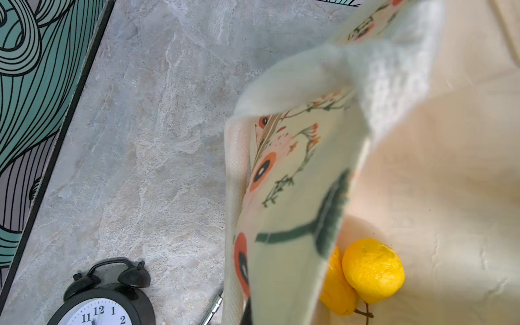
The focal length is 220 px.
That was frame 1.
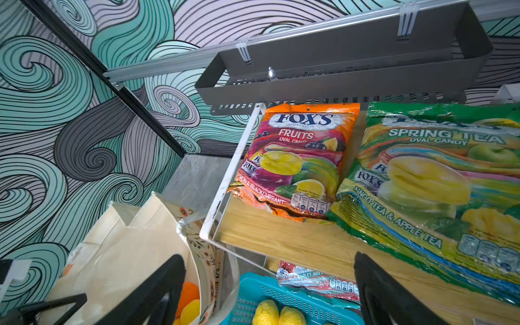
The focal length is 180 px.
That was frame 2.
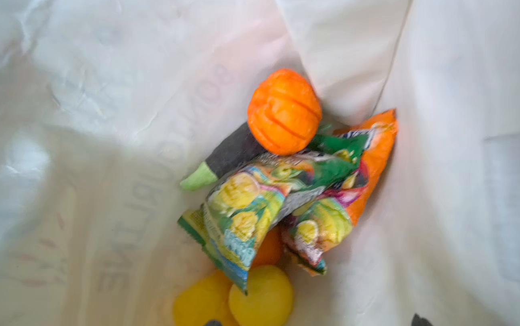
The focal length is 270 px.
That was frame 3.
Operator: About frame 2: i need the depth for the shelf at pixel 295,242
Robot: That's 18.6 cm.
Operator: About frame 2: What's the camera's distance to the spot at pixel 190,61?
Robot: 44.1 cm or so.
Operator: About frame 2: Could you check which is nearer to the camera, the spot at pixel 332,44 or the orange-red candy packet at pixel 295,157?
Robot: The closer one is the orange-red candy packet at pixel 295,157.
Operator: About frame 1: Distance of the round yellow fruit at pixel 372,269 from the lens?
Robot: The depth is 21.2 cm.
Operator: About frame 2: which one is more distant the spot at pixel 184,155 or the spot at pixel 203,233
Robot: I'd go with the spot at pixel 184,155.
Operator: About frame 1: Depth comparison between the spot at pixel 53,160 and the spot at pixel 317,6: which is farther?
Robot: That's the spot at pixel 317,6.
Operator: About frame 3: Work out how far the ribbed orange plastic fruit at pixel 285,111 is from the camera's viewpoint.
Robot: About 22.6 cm from the camera.
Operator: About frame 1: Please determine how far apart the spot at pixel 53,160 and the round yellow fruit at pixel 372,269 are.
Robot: The distance is about 45.3 cm.
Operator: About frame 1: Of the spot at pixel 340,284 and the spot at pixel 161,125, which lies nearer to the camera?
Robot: The spot at pixel 340,284, by the look of it.
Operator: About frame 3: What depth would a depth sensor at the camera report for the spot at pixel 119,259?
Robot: Depth: 24.5 cm.
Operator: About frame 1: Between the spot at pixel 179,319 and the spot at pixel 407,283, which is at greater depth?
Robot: The spot at pixel 179,319 sits farther back.
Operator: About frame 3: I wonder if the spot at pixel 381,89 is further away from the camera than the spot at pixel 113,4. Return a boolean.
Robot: True
